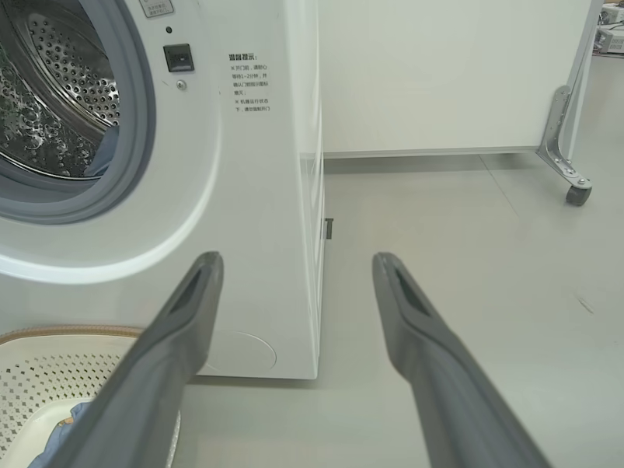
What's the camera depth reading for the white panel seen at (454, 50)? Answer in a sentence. The white panel seen at (454, 50) is at a depth of 0.926 meters.
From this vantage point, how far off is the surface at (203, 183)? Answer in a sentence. The distance from the camera to the surface at (203, 183) is 0.363 meters.
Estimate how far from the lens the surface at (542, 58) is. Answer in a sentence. The camera sees the surface at (542, 58) at a depth of 0.934 meters.
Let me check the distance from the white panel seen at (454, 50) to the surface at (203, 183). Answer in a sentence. The 3D distance between the white panel seen at (454, 50) and the surface at (203, 183) comes to 0.802 meters.
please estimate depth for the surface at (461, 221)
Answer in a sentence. From the look of it, the surface at (461, 221) is 0.927 meters from the camera.
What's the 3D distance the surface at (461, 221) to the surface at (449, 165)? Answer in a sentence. The surface at (461, 221) and the surface at (449, 165) sit about 0.312 meters from each other.
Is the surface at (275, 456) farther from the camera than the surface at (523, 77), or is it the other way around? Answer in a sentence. Of the pair the surface at (275, 456) and the surface at (523, 77), the one farther out is the surface at (523, 77).
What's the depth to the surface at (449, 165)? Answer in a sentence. Seen from the camera, the surface at (449, 165) lies at a depth of 1.179 meters.
